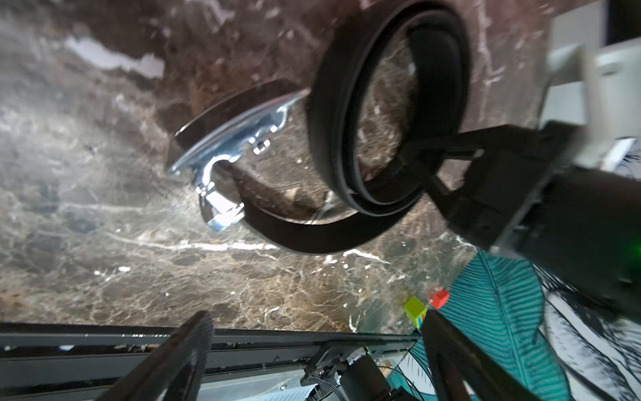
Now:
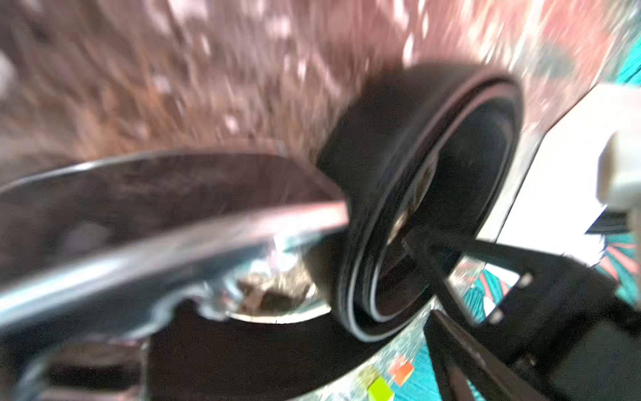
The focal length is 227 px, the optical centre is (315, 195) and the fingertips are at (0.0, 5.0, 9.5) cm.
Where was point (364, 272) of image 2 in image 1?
[348, 158]
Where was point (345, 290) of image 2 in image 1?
[335, 170]
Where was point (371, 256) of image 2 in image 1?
[349, 141]
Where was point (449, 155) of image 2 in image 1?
[423, 76]
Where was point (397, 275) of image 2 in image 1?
[392, 180]
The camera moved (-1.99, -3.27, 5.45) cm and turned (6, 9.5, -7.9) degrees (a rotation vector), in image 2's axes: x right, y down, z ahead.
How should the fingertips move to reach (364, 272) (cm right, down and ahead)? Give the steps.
In image 1: (348, 158)
Lens distortion: small, but non-square pixels can throw off triangulation
Depth ≈ 8.0 cm
Right of the camera ≈ 1.7 cm
Down from the camera ≈ 2.5 cm
Offset = (right, down, depth) - fingertips = (1.7, 2.5, 8.0) - (0.0, 5.0, 9.5) = (1.7, -2.5, -1.5) cm
Between the fingers? no
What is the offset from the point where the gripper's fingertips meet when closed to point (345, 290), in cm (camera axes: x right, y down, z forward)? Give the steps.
In image 1: (335, 170)
Lens distortion: small, but non-square pixels can throw off triangulation
Depth ≈ 8.2 cm
Right of the camera ≈ 1.1 cm
Down from the camera ≈ 3.2 cm
Offset = (right, down, depth) - fingertips = (1.1, 3.2, 8.2) - (0.0, 5.0, 9.5) = (1.1, -1.8, -1.3) cm
Between the fingers? no
